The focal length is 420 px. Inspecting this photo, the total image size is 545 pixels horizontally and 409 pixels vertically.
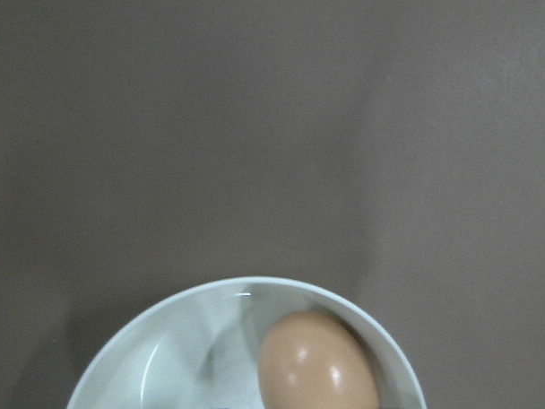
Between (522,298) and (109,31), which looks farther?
(522,298)

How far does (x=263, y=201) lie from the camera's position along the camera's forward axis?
0.174 metres

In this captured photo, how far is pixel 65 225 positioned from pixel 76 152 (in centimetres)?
2.9

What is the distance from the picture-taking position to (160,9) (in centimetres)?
16.5

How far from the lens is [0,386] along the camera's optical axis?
0.166 metres

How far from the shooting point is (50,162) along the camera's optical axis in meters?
0.164

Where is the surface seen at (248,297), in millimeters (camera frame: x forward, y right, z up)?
(168, -10, -37)

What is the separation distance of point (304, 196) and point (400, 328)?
0.073 m

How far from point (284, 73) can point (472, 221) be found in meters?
0.105

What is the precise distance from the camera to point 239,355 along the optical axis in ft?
0.561

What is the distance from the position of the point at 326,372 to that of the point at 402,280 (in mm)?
64

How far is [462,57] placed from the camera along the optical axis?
18.0 cm

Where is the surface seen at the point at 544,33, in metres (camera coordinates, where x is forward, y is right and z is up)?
(0.184, 0.122, 0.076)

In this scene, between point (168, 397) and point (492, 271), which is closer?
point (168, 397)

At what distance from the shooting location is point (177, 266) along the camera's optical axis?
17.2cm

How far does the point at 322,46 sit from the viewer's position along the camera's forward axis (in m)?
0.173

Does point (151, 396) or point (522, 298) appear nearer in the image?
point (151, 396)

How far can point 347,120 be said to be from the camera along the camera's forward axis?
0.577 feet

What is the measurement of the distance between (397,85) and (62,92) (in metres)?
0.136

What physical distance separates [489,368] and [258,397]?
106 millimetres

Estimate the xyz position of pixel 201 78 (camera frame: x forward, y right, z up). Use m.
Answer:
(0.168, -0.029, 0.051)
